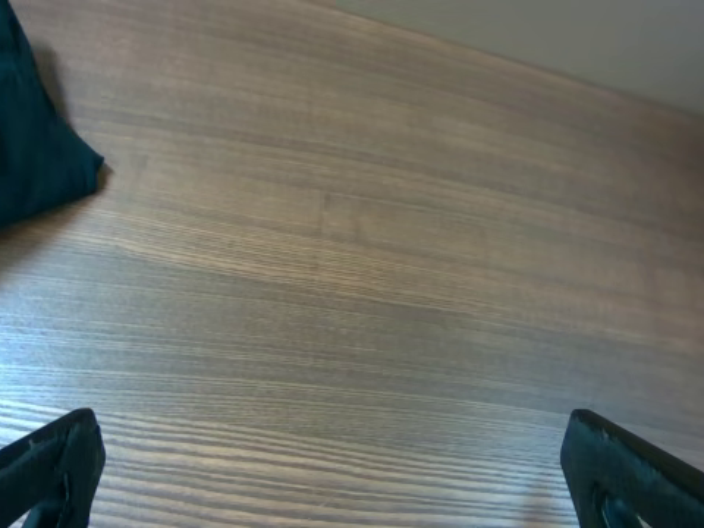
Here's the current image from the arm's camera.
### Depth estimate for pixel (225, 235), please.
Around 40.5 cm.

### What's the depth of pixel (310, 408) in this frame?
Roughly 36.2 cm.

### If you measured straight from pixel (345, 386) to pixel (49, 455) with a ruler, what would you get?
Close to 31.2 cm.

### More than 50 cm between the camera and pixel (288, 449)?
no

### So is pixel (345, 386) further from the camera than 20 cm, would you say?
yes

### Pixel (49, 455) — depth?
Depth: 7.6 cm.

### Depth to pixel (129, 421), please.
Pixel (129, 421) sits about 32.1 cm away.

